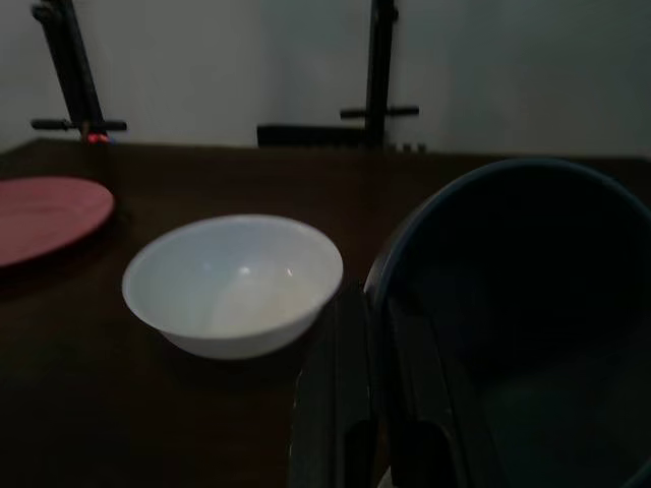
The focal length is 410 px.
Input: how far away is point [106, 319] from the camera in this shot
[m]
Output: Close to 0.296 meters.
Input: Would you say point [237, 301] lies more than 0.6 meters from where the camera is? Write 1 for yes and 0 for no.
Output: 0
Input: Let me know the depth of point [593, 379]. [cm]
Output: Approximately 13.0 centimeters.
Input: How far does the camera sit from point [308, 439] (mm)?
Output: 62 millimeters from the camera.
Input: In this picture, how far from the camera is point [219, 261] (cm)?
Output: Its depth is about 33.1 centimeters.
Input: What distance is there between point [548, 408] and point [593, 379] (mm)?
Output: Roughly 16 millimeters in a straight line.
